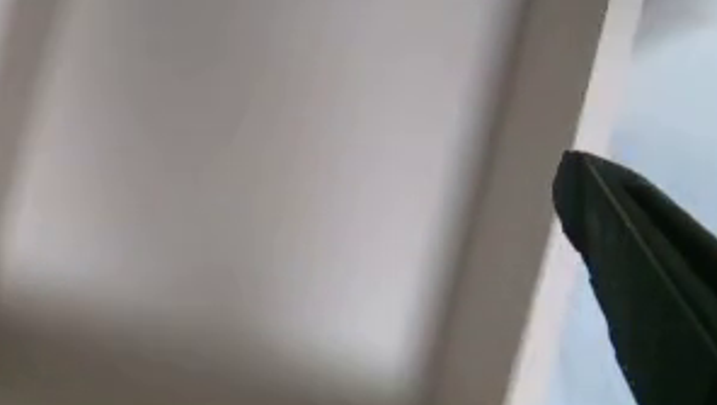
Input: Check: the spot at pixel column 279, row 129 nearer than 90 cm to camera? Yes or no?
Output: yes
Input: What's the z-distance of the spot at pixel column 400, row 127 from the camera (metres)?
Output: about 0.584 m
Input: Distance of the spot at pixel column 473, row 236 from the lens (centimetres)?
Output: about 57.2 cm
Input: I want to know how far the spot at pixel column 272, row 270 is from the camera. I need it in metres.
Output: about 0.572 m
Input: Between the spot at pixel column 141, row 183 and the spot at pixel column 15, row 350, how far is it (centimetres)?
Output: about 15.3 cm
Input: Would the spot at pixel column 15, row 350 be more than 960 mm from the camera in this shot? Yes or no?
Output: no
